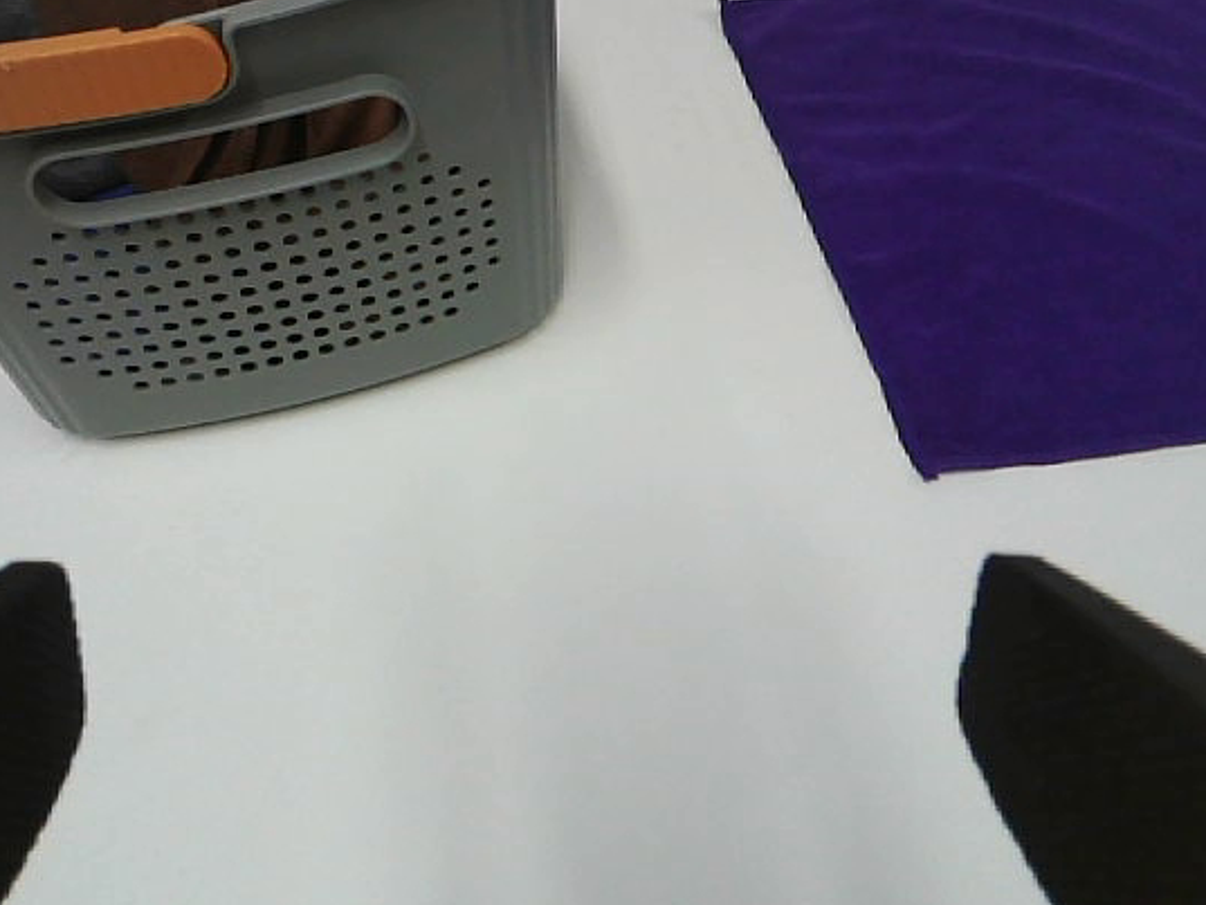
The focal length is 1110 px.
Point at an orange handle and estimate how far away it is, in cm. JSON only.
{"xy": [86, 75], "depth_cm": 31.1}
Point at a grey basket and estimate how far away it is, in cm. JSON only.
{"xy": [290, 284], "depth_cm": 40.8}
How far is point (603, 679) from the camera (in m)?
0.377
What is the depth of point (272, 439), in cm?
45.7
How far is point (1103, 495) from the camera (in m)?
0.407
